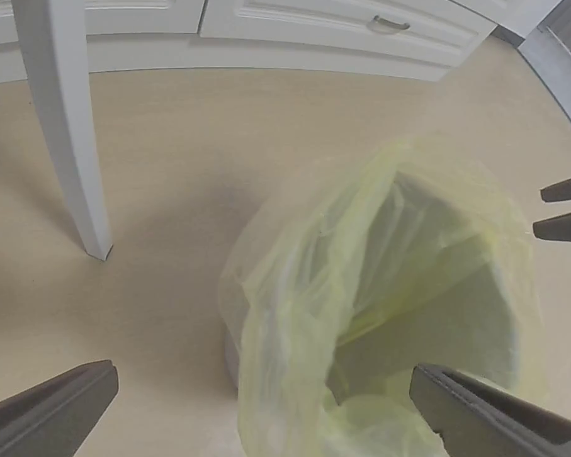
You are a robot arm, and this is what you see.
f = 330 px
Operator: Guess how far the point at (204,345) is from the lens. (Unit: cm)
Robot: 37.3
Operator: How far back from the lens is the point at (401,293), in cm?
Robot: 32.1
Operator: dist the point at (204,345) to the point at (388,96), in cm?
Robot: 71.4
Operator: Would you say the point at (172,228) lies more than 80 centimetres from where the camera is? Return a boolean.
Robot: false
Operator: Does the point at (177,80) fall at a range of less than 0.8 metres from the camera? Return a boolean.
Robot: true
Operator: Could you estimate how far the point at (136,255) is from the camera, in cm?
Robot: 38.3
